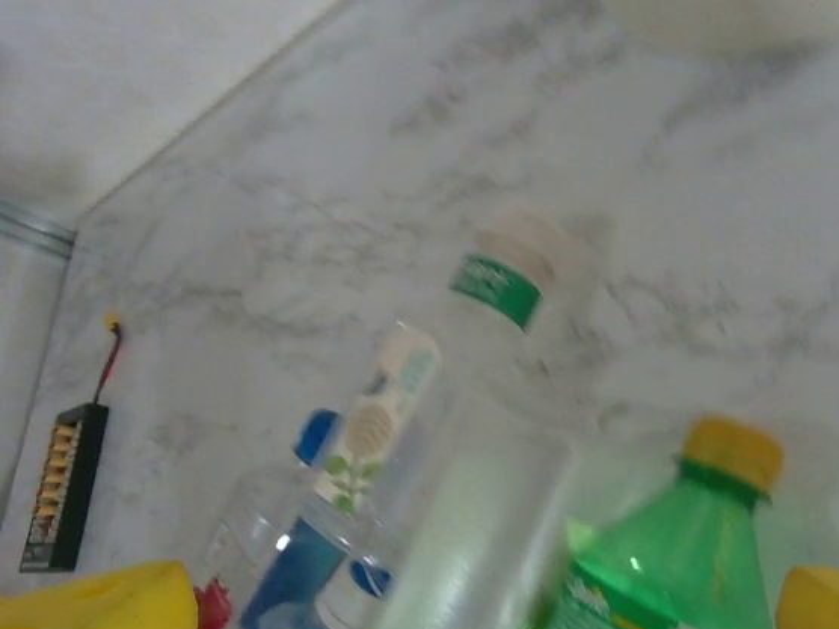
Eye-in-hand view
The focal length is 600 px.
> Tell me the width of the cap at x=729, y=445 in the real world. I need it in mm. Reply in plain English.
The real-world width of the cap at x=729, y=445 is close to 16 millimetres.
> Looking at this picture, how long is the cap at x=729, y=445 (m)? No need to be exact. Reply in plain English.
The estimate for the length of the cap at x=729, y=445 is 0.03 metres.
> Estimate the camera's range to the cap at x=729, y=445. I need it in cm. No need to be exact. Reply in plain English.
Seen from the camera, the cap at x=729, y=445 lies at a depth of 18 centimetres.
